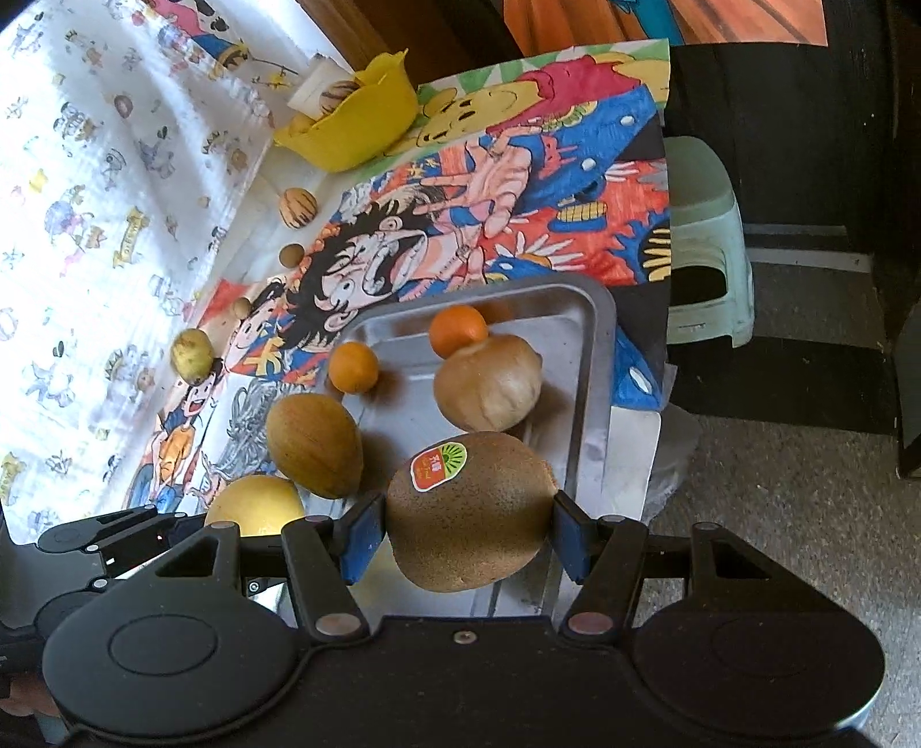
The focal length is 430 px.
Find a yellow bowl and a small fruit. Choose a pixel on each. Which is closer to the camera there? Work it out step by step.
Yellow bowl: pixel (381, 110), depth ≈ 42.0 cm
Small fruit: pixel (459, 325), depth ≈ 23.1 cm
Compare the depths: 23.1 < 42.0
Closer: small fruit
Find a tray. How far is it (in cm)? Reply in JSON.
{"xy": [567, 315], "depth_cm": 22.3}
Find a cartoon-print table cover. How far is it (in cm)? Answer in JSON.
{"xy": [132, 154], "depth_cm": 31.9}
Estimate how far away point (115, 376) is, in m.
0.351
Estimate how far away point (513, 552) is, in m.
0.120
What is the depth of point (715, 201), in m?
0.530
